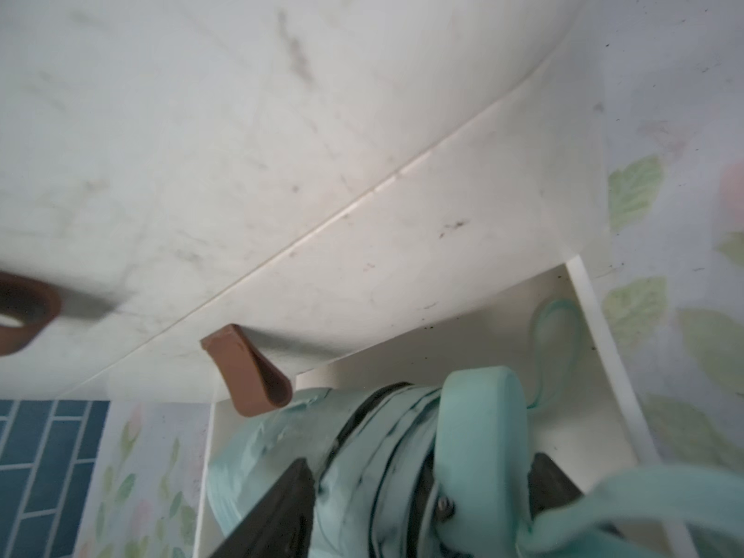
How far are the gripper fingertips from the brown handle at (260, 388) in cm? 6.0
